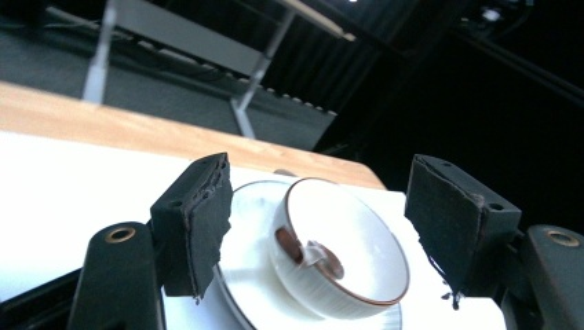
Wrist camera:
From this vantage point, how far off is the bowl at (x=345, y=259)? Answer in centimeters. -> Maybe 25.6 cm.
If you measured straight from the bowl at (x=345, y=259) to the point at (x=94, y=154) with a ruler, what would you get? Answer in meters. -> ~0.229 m
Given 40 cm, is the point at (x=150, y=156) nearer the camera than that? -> yes
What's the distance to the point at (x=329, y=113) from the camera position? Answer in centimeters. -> Estimated at 283.9 cm.
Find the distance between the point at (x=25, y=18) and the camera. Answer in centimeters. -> It's roughly 146.5 cm from the lens.
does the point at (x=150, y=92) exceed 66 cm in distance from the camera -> yes
